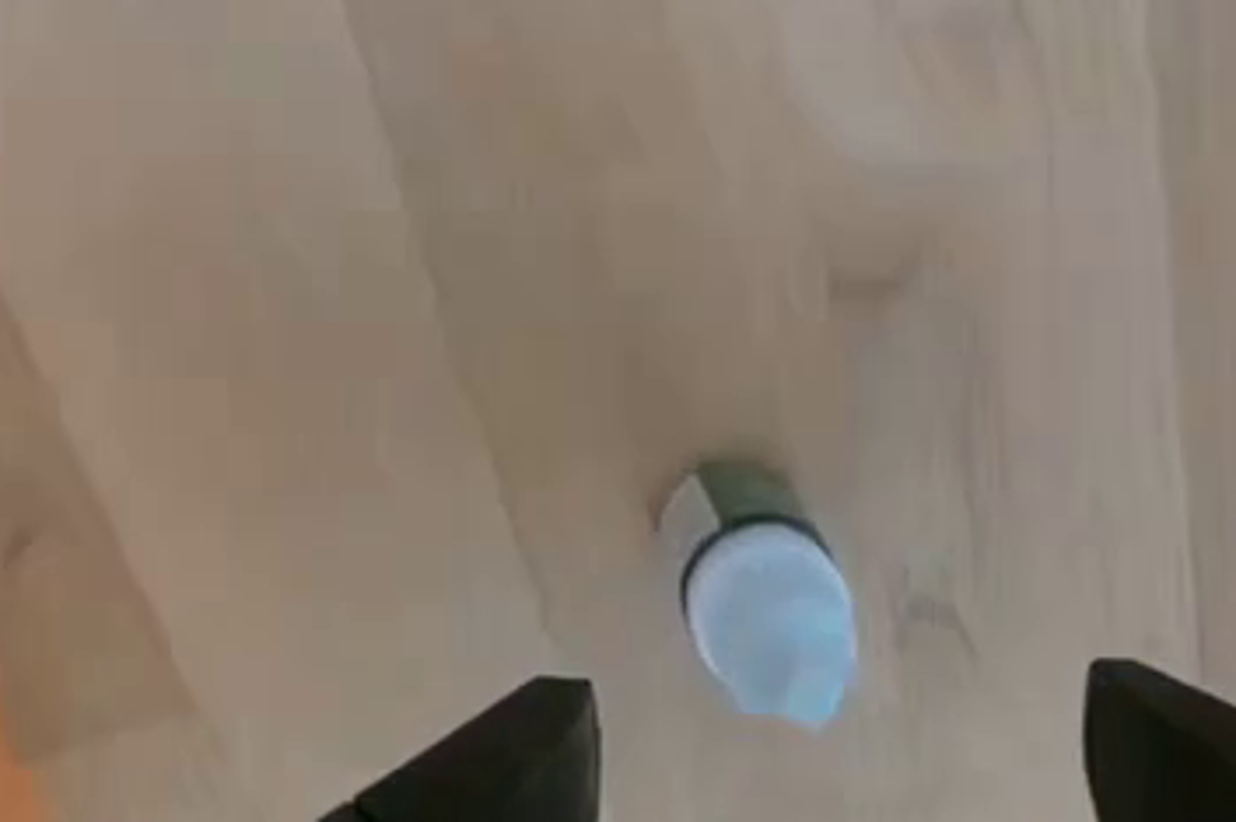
Would you mind estimating how wide the bottle is?
~0.7 inches
The bottle — depth?
~4.7 inches
